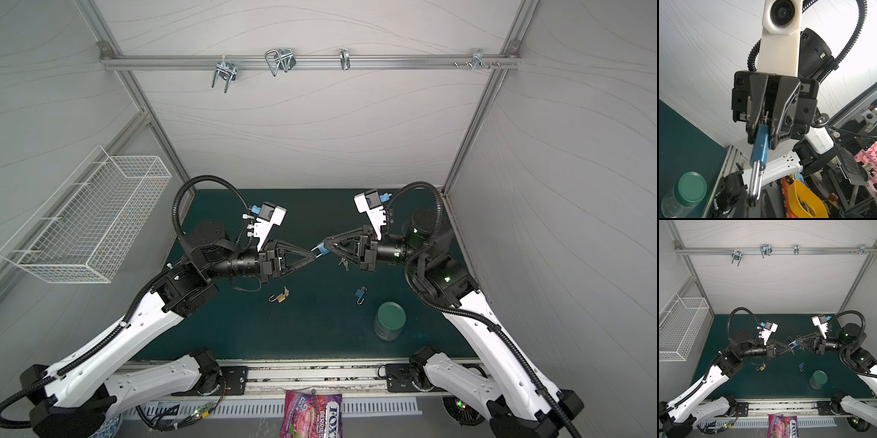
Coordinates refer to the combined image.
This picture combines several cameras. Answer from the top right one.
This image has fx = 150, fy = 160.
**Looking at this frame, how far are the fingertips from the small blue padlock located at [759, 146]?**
Roughly 32 mm

